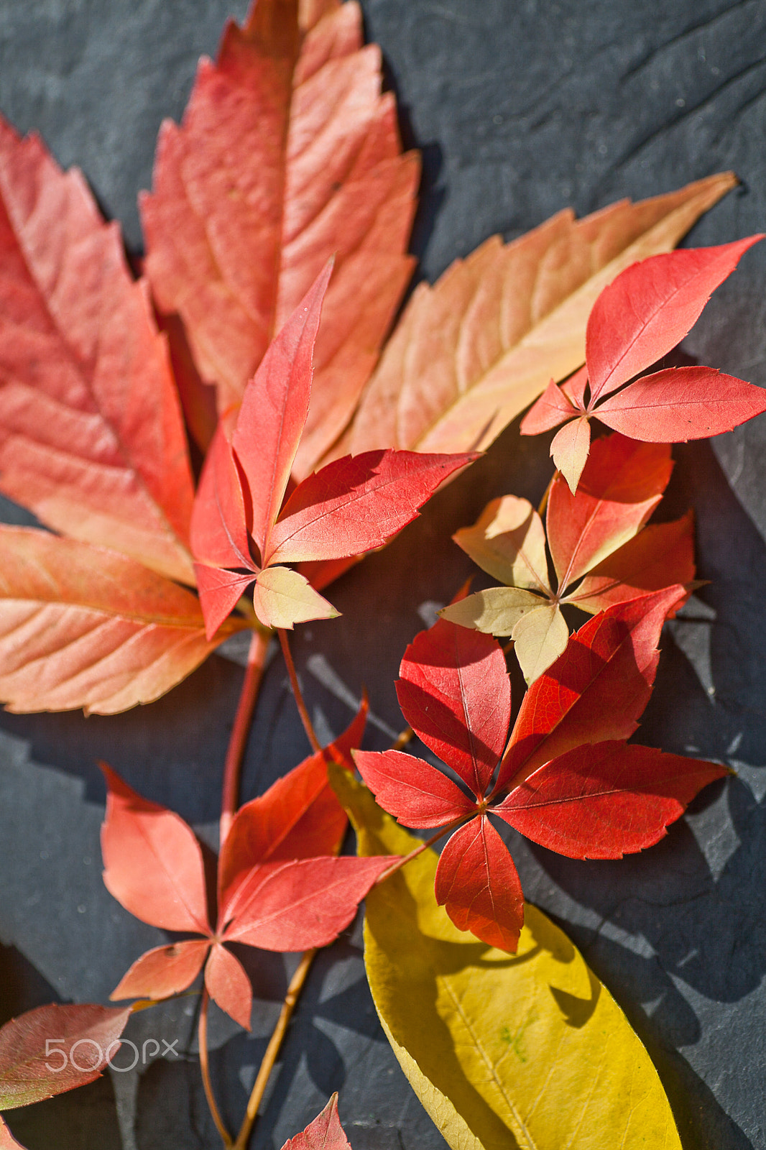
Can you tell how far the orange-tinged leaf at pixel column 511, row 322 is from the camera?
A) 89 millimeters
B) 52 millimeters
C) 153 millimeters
C
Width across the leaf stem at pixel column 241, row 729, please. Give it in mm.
3 millimeters
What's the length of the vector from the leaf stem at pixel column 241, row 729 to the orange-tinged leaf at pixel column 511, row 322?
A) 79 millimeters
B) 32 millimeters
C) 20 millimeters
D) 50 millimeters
A
